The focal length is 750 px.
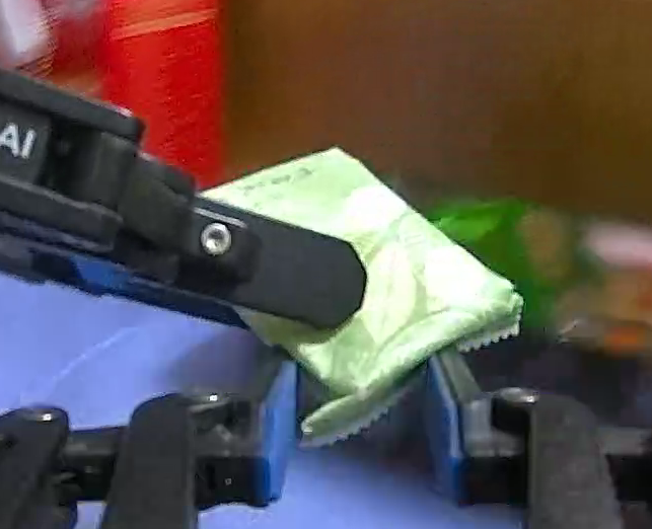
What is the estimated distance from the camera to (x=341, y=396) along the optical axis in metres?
0.140

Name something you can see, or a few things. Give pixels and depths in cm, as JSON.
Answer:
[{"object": "red box", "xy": [165, 61], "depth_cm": 44.4}]

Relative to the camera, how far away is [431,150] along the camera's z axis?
0.456 metres

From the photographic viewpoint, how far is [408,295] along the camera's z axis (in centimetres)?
14.7

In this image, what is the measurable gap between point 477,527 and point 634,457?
0.195 m

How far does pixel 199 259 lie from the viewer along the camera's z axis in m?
0.125

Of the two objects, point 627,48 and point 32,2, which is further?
point 32,2

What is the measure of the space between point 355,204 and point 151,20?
31.3 cm

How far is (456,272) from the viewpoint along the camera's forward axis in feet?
0.490

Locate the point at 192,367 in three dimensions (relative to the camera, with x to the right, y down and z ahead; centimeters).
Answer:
(-6.6, 5.1, 36.4)

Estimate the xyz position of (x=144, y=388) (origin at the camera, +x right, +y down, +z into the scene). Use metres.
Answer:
(-0.085, 0.060, 0.346)

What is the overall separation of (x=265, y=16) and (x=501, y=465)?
0.437 metres

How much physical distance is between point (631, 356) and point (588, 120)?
20.4cm

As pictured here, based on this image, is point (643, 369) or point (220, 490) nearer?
point (220, 490)

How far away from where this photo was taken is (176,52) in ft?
1.476

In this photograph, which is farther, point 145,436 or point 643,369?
point 643,369

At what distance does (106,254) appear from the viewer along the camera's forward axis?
0.117m

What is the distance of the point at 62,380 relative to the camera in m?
0.349
